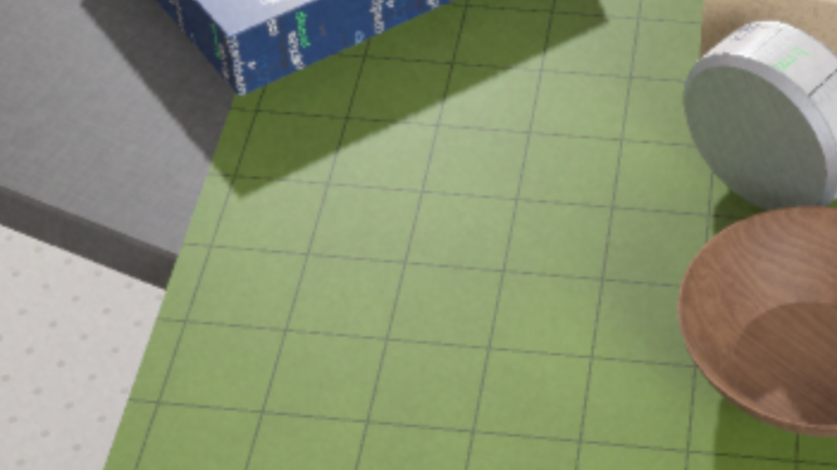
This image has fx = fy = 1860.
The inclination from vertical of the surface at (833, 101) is 48 degrees.
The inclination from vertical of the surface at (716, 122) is 0 degrees.
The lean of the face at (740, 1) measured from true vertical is 0 degrees.
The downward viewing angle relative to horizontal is 47 degrees.
